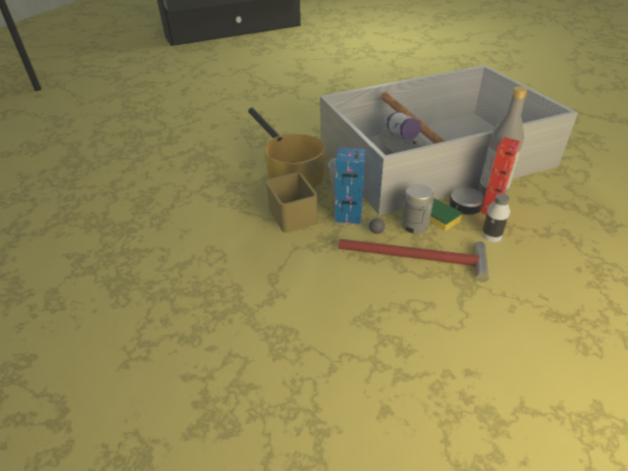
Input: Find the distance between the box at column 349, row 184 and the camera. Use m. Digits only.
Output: 1.11
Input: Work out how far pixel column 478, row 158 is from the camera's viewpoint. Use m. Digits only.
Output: 1.23
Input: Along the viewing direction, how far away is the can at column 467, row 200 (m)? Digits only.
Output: 1.20
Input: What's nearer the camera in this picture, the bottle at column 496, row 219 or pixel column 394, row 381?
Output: pixel column 394, row 381
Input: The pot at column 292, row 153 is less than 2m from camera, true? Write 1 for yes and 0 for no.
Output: 1
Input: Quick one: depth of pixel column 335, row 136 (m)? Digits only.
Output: 1.36
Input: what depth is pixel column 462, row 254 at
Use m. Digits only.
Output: 1.05
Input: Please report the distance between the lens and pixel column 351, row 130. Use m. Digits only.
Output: 1.24
